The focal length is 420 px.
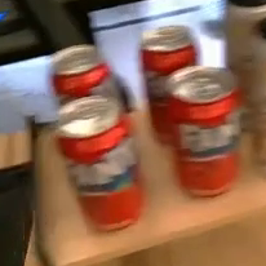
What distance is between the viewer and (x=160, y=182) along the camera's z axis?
0.443 m

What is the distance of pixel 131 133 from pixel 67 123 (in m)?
0.055

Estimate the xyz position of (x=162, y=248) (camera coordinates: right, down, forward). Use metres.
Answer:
(0.039, 0.153, 0.554)

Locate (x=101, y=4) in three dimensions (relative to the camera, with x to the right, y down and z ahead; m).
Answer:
(-0.067, -0.279, 0.914)

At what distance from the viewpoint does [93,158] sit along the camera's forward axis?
0.337 meters

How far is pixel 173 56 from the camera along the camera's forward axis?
0.413 m

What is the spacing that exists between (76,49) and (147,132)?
5.41 inches

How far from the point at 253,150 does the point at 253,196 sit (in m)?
0.048

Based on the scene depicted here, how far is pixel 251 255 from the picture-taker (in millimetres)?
523

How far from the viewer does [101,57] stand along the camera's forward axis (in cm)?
42.4

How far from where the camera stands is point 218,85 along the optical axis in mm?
351

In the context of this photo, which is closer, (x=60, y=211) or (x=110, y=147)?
(x=110, y=147)

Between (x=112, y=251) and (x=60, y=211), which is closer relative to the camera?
(x=112, y=251)

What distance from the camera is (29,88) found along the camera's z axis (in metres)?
2.493

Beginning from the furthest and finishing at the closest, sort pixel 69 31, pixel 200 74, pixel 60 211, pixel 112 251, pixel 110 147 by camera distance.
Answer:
1. pixel 69 31
2. pixel 60 211
3. pixel 112 251
4. pixel 200 74
5. pixel 110 147

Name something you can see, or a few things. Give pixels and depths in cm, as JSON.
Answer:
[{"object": "shelf", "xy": [253, 204], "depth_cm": 40.2}]

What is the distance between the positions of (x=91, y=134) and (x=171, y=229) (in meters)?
0.133

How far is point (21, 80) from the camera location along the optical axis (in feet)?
8.427
